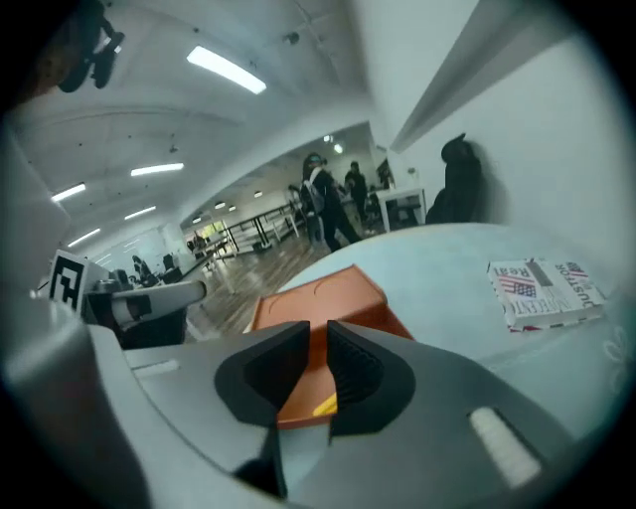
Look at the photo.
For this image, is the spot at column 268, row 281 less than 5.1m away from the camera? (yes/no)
Yes.
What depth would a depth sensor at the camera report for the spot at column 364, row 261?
0.50m.
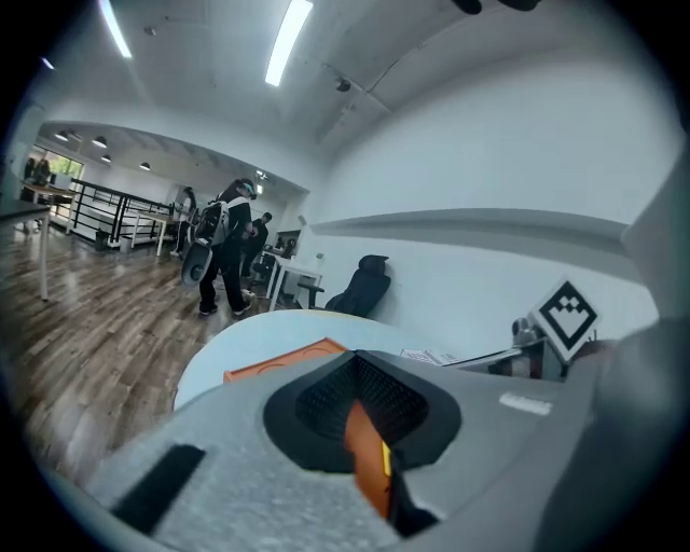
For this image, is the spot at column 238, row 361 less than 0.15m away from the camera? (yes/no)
No.
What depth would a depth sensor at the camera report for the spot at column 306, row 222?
2.96m.
